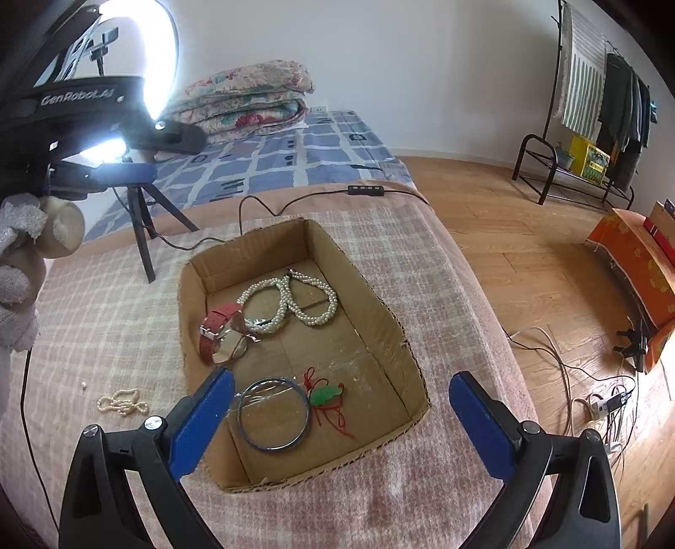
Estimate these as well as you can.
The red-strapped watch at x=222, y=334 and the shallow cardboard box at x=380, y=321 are 0.15m apart.
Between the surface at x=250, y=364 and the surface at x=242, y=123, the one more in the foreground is the surface at x=250, y=364.
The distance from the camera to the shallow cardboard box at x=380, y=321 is 0.23m.
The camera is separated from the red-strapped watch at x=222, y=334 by 0.23m.
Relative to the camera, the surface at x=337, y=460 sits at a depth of 0.17m.
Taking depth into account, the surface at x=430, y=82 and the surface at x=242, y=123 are 1.11m apart.
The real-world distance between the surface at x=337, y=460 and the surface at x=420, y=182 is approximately 1.34m.
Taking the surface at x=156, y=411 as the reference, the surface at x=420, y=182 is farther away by 1.02m.
